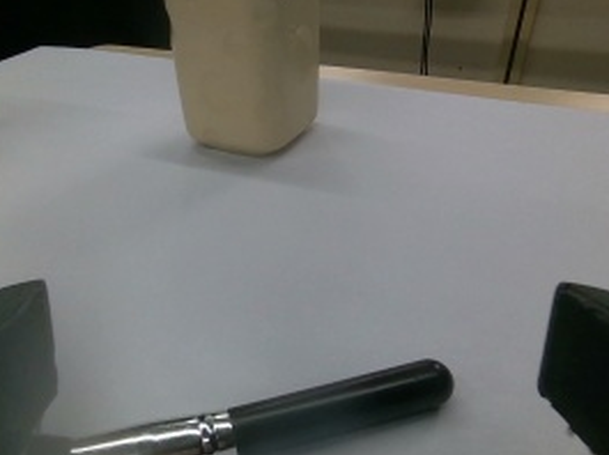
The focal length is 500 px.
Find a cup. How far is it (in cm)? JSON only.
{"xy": [247, 67], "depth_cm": 30.5}
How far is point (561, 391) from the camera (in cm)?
8.5
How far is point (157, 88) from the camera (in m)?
0.487
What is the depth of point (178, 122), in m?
0.413
